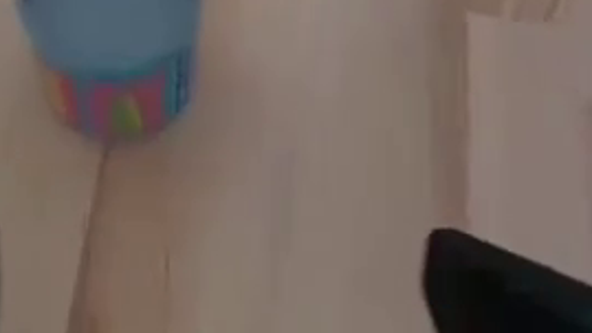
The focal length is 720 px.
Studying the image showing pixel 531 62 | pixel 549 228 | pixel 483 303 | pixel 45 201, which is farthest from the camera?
pixel 531 62

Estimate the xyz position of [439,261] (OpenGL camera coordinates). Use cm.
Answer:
(2.0, -1.4, -11.1)

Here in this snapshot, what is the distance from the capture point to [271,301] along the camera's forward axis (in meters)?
0.258

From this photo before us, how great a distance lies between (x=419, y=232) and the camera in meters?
0.278

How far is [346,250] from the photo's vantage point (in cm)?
27.0

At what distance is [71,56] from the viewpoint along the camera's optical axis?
22.1cm

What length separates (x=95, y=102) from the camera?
9.38 inches

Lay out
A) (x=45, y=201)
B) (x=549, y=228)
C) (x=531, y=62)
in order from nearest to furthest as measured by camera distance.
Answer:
(x=45, y=201) < (x=549, y=228) < (x=531, y=62)

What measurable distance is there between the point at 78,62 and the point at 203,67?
2.94 inches

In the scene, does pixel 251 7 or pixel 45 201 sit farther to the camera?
pixel 251 7

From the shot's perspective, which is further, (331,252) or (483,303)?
(331,252)

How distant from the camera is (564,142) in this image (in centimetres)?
30.2

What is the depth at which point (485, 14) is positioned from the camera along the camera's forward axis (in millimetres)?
319

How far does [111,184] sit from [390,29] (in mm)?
133

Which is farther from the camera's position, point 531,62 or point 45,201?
point 531,62

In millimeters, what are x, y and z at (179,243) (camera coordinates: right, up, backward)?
(-43, -28, -260)

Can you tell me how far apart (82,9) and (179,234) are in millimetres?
88

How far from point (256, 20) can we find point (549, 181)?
13.0 cm

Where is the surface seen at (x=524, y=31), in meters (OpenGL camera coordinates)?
(0.093, 0.057, -0.318)

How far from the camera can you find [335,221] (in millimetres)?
273

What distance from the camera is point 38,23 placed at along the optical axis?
0.224 m

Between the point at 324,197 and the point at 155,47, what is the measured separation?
0.090m

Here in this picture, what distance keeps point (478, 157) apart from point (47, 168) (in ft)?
0.547
